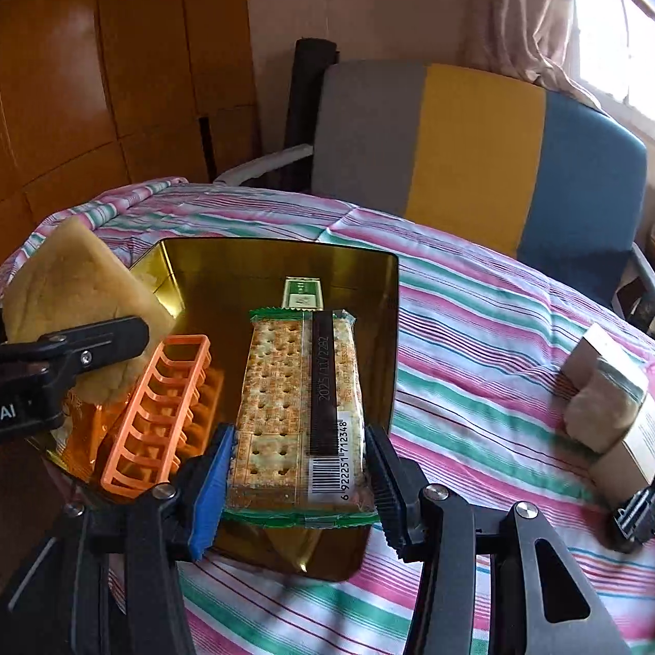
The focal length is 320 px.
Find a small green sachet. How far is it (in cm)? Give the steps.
Pixel: (303, 293)
Edges: (283, 293), (322, 295)
Apparent size = √((322 - 283)² + (295 - 293)²) = 39 px
Actual size ≈ 3.2 cm
Distance = focal length × actual size / apparent size = 320 × 3.2 / 39 = 26.3 cm
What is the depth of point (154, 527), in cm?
6.0
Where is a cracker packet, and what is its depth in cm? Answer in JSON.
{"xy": [300, 397], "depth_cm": 13.0}
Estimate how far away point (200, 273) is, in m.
0.353
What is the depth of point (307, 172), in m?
1.030
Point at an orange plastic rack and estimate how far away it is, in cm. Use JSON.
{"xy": [161, 413], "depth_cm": 21.5}
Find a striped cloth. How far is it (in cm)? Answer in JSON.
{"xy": [480, 356], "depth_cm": 26.1}
